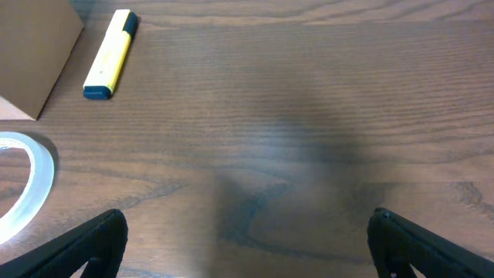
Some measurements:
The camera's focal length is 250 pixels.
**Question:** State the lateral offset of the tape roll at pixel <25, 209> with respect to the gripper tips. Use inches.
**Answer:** Just about 6 in to the left.

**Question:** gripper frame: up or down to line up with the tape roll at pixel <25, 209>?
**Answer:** To aim directly at the tape roll at pixel <25, 209>, the end effector must shift, in its own frame, down.

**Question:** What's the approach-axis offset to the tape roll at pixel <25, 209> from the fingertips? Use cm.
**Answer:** Estimated 7 cm.

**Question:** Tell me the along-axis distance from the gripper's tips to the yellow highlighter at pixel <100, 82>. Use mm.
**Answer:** Approximately 156 mm.

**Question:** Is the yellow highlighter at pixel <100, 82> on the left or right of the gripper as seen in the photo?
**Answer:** Going by the photo, left.

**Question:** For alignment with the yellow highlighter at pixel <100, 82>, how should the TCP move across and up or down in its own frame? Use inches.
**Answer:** It's 5 in to the left and 1 in up.

